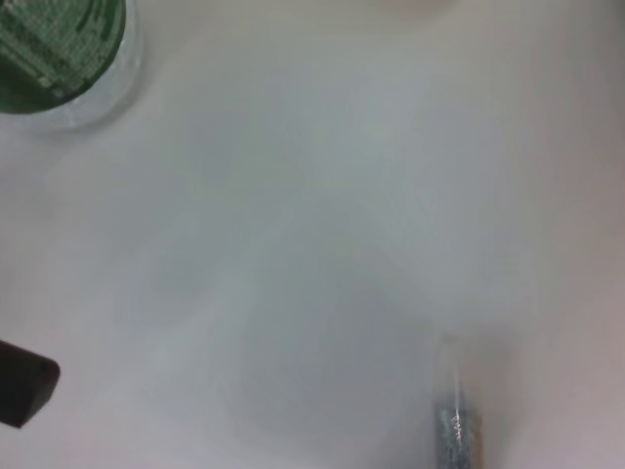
<question>If you measured straight from point (x=299, y=202) to point (x=155, y=70) with a ruler, what would you get?
A) 139 millimeters B) 656 millimeters C) 64 millimeters D) 302 millimeters</question>
<answer>C)</answer>
<question>430 millimeters: is point (x=299, y=202) farther than that from the camera?
A) No B) Yes</question>
<answer>A)</answer>
<question>How far off is point (x=93, y=327) from whoever took this picture?
A) 350 millimeters B) 1208 millimeters C) 650 millimeters D) 188 millimeters</question>
<answer>D)</answer>
<question>How far do you reckon point (x=518, y=186) is from point (x=369, y=251)?
A) 21 millimeters B) 85 millimeters C) 53 millimeters D) 33 millimeters</question>
<answer>C)</answer>
